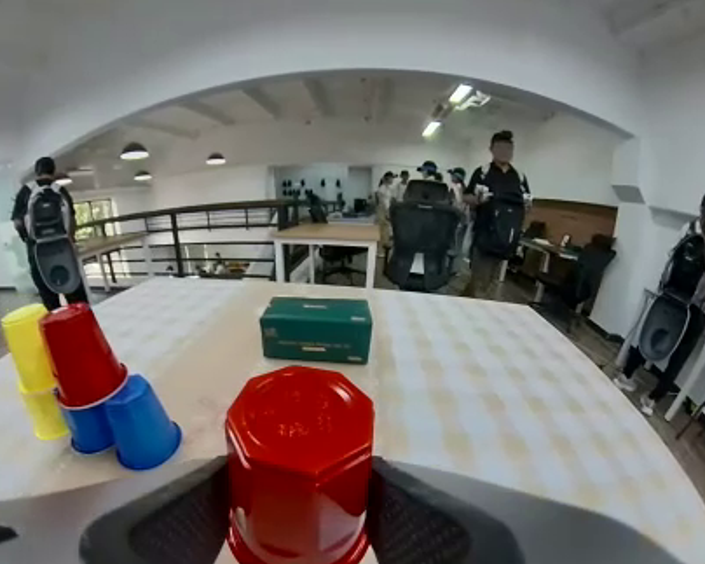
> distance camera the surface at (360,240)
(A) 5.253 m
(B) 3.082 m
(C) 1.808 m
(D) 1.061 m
C
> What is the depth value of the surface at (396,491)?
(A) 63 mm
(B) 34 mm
A
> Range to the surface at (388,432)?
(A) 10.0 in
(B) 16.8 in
A
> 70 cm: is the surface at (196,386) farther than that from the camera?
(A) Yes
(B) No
B
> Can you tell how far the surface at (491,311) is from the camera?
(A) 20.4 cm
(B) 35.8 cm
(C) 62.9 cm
C
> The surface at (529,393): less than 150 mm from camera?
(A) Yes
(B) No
B
